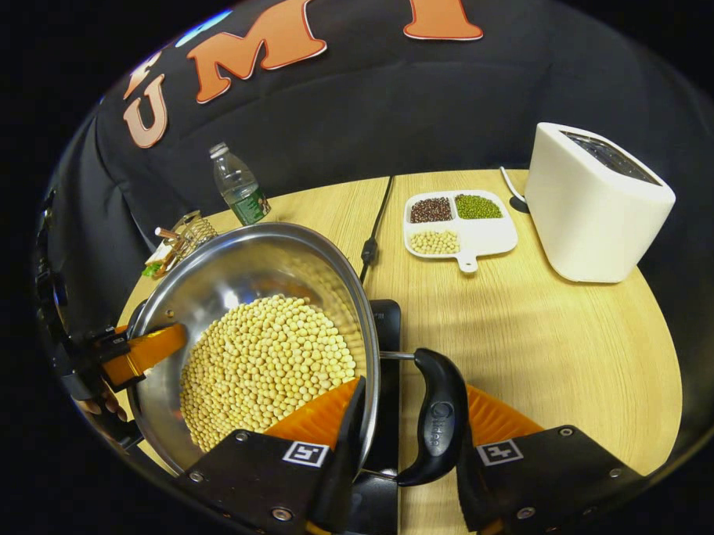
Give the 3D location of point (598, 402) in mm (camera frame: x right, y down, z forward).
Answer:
(231, 145, 130)

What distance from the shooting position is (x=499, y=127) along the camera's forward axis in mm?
396

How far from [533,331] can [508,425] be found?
0.619 ft

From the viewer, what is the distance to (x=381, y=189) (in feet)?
1.467

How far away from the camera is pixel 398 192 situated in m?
0.431

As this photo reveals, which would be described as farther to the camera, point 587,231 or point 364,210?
point 364,210

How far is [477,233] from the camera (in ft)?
1.000

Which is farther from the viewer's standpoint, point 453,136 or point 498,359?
point 453,136

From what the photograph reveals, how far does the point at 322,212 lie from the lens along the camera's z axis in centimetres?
43.7

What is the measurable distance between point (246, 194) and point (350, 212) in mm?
171

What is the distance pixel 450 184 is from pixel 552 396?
40.5 centimetres

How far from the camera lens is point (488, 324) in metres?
0.230

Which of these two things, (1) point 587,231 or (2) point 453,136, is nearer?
(1) point 587,231

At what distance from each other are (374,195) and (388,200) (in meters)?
0.033

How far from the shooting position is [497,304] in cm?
24.2

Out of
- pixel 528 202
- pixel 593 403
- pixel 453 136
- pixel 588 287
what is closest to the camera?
pixel 593 403

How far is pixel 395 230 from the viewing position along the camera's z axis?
362mm

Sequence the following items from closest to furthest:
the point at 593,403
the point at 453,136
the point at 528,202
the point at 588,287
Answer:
the point at 593,403 < the point at 588,287 < the point at 528,202 < the point at 453,136

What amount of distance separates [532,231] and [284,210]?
0.429 meters

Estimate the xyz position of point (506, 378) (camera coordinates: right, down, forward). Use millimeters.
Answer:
(134, 114, 186)

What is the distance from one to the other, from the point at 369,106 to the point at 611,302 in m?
0.551

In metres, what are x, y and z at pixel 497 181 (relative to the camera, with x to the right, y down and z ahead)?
(0.249, -0.189, 0.401)

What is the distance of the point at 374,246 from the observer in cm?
32.5
